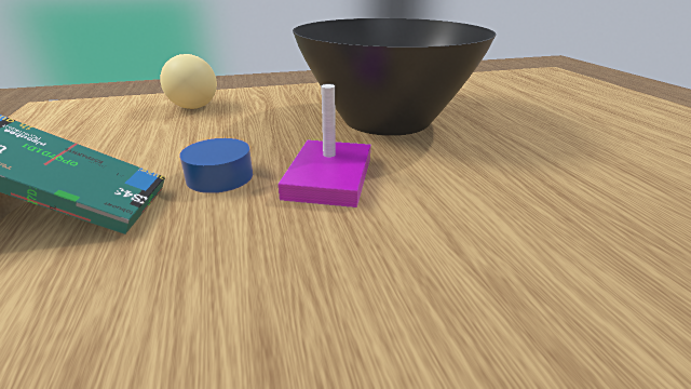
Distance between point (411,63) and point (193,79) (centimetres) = 27.2
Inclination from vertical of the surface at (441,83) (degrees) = 28
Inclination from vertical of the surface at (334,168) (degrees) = 90
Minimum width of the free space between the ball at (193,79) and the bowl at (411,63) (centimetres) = 12.7
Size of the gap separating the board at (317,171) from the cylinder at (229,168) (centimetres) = 3.6
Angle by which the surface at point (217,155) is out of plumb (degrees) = 90
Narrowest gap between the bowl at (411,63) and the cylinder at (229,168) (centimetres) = 10.7
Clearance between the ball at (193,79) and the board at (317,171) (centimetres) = 18.5
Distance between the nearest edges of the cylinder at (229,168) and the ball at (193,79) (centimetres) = 15.2
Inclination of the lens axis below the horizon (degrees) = 30
